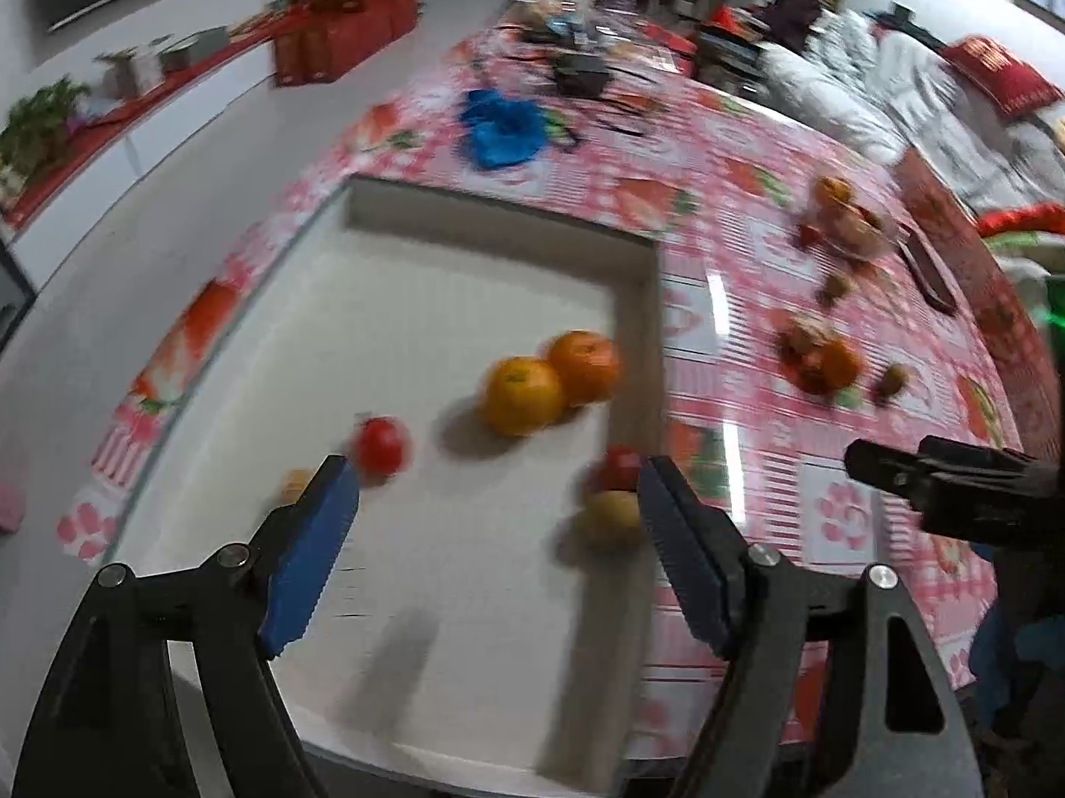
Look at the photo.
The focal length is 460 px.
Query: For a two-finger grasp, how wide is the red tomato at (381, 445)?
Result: around 24 millimeters
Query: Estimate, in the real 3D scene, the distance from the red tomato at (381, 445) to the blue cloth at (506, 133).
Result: around 307 millimeters
